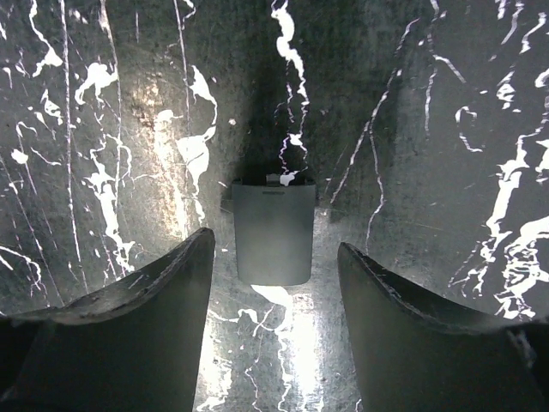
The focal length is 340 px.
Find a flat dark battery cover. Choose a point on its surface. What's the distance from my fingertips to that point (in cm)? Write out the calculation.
Where the fingertips would meet: pixel (273, 253), depth ≈ 14.9 cm
Flat dark battery cover: pixel (274, 232), depth ≈ 15.6 cm
Forward = object depth - fingertip depth = 15.6 - 14.9 = 0.7 cm
Right of the fingertips ≈ 0.0 cm
Down from the fingertips ≈ -0.9 cm
Total distance = √(forward² + right² + down²) = √(0.7² + 0.0² + (-0.9)²) = 1.1 cm
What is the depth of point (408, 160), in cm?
15.1
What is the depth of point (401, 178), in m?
0.15
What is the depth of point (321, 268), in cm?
17.8
